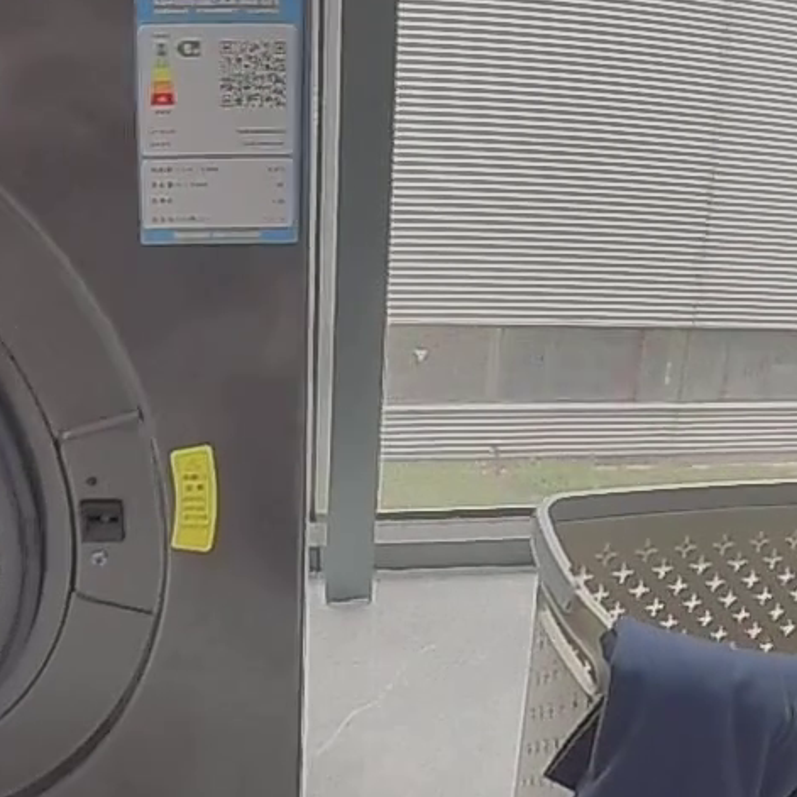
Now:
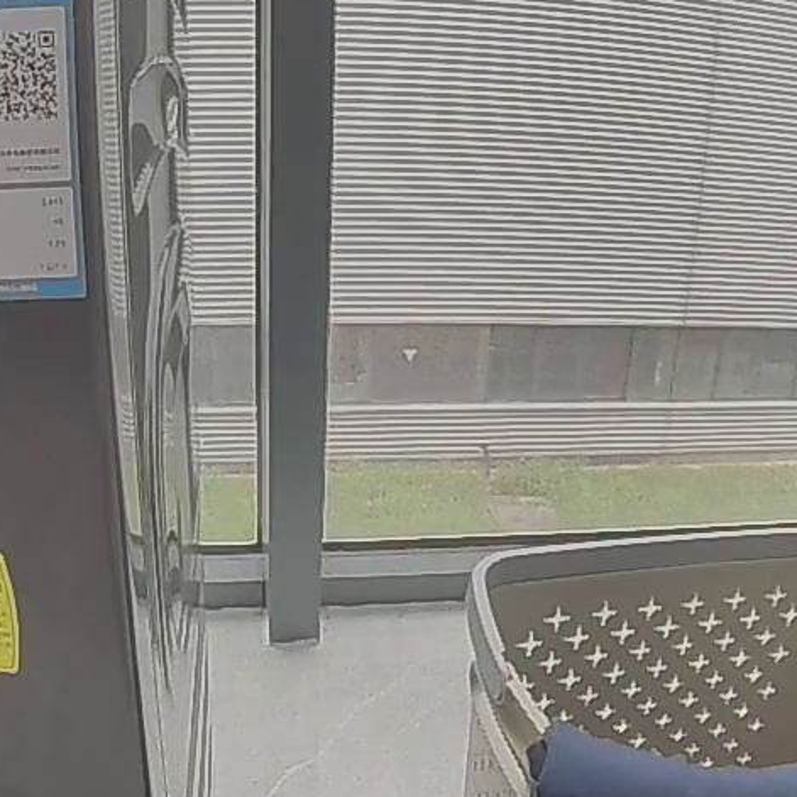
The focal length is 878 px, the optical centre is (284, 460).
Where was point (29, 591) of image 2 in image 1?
[227, 483]
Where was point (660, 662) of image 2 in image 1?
[695, 597]
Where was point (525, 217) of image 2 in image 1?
[560, 211]
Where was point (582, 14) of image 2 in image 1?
[614, 26]
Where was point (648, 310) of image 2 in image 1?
[672, 298]
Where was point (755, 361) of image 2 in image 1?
[769, 346]
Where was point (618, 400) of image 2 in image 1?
[643, 381]
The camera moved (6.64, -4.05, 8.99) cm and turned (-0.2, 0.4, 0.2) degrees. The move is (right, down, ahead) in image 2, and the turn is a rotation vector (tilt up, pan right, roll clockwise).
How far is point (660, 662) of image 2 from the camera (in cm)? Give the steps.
In image 1: (695, 597)
Lens distortion: too large to triangulate
Estimated depth ≈ 67.7 cm
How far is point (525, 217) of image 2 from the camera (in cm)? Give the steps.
In image 1: (560, 211)
Lens distortion: too large to triangulate
Estimated depth ≈ 106.4 cm
